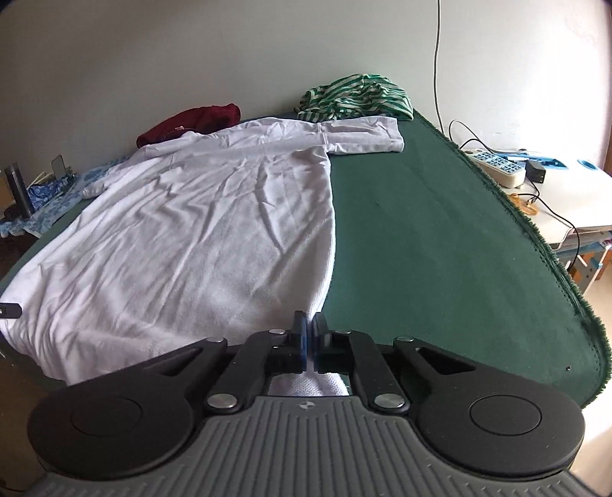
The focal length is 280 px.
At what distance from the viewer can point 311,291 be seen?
168 millimetres

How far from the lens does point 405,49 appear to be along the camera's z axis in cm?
60.3

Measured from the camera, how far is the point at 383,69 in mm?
649

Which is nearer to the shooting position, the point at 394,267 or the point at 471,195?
the point at 394,267

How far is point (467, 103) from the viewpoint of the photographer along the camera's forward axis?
664 mm

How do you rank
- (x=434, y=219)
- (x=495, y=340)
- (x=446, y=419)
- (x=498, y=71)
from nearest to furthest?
(x=446, y=419)
(x=495, y=340)
(x=434, y=219)
(x=498, y=71)

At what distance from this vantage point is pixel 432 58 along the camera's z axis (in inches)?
23.76

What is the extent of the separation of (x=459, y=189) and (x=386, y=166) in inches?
3.98

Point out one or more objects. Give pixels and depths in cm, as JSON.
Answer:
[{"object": "striped garment", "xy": [356, 98], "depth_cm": 59.2}, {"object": "red garment", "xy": [195, 121], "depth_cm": 64.8}]

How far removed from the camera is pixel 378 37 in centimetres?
59.2

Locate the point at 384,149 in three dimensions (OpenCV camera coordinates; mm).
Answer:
(111, -150, 384)

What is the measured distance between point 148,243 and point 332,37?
704 mm

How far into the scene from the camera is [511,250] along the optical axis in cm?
18.9

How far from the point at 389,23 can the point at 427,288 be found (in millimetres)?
760

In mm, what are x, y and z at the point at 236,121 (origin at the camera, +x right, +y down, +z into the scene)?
(-190, -346, 680)

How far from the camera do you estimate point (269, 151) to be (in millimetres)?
433

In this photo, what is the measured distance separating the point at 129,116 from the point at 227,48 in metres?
0.430

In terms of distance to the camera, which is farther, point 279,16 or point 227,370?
point 279,16
